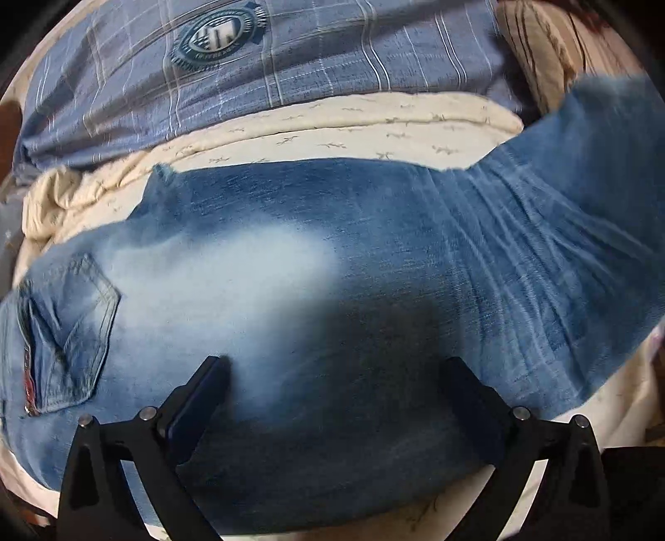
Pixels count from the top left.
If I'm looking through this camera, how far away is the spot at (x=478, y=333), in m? About 0.10 meters from the camera.
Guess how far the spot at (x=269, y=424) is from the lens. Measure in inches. The depth is 3 inches.
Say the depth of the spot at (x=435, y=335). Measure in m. 0.10 meters.
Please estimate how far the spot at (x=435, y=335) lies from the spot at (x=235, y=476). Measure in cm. The distance is about 10 centimeters.
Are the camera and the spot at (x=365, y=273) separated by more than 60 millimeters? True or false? true
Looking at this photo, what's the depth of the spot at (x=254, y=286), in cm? It's about 12 centimeters away.
